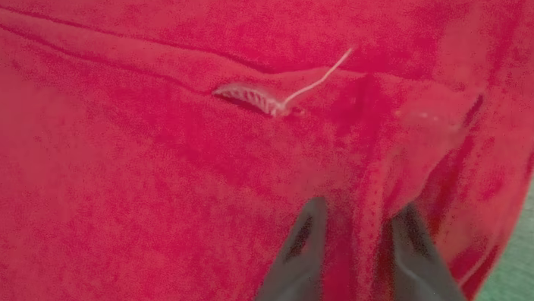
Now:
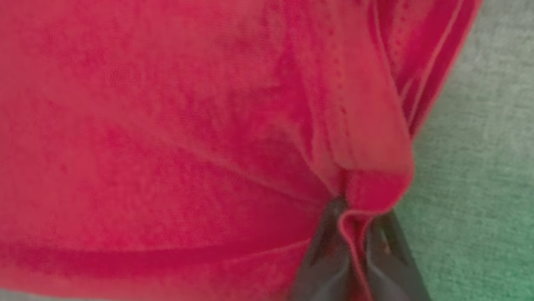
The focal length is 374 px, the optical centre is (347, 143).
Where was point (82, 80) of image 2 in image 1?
[171, 231]
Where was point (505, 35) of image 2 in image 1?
[517, 281]
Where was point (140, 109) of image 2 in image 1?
[213, 269]
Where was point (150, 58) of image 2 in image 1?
[235, 230]
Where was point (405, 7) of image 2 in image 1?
[447, 247]
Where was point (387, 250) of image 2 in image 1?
on the gripper
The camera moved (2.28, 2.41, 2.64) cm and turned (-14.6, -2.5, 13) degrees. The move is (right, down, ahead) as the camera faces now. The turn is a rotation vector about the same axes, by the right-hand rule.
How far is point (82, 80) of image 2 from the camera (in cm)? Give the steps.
In image 1: (171, 231)
Lens distortion: small
Without the rotation = (171, 231) rotated by (14.6, 2.5, -13) degrees = (209, 167)
Disparity in x = 209 - 82 = 127 px
Pixels from centre = 209 - 347 = -138 px
Depth = (focal length * move right - pixels from centre * move ahead) / disparity = (374 * 2.28 - (-138) * 2.64) / 127 = (852.72 - (-364.32)) / 127 = 1217.04 / 127 = 9.6 cm
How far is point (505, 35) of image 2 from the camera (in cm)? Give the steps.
In image 1: (517, 281)
Lens distortion: small
Without the rotation = (517, 281) rotated by (14.6, 2.5, -13) degrees = (544, 141)
Disparity in y = 141 - 35 = 106 px
Pixels from centre = 141 - 143 = -2 px
Depth = (focal length * move down - pixels from centre * move ahead) / disparity = (374 * 2.41 - (-2) * 2.64) / 106 = (901.34 - (-5.28)) / 106 = 906.62 / 106 = 8.6 cm
